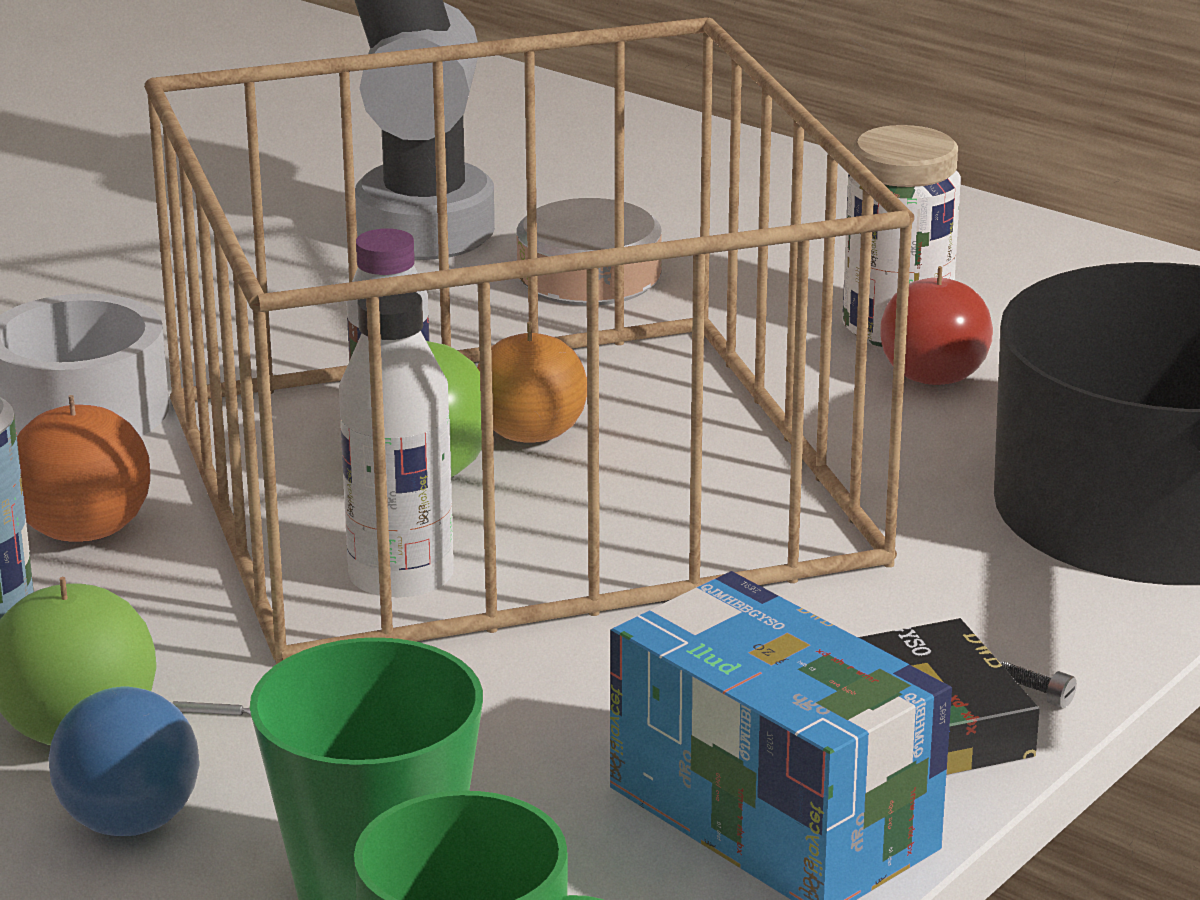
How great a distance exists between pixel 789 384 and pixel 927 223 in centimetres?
14.1

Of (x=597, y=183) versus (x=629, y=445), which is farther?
(x=597, y=183)

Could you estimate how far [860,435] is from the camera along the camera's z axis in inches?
55.71

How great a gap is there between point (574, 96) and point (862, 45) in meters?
0.227

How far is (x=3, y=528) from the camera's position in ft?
4.152

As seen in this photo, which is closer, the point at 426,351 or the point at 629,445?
the point at 426,351

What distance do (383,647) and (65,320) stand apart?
0.469 m

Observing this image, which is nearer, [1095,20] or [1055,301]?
[1055,301]

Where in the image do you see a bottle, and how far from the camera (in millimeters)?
[404, 454], 1340 millimeters

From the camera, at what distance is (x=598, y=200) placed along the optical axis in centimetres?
171.3

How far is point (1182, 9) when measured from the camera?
167.7cm

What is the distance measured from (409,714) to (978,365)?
50.0 cm

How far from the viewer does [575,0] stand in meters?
1.970

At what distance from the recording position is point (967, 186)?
182.1 cm

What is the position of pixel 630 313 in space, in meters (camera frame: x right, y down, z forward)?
(0.018, -0.079, 1.656)

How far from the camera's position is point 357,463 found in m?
1.349

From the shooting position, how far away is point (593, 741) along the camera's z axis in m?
1.266

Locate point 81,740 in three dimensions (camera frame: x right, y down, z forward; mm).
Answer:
(-211, 118, 1173)
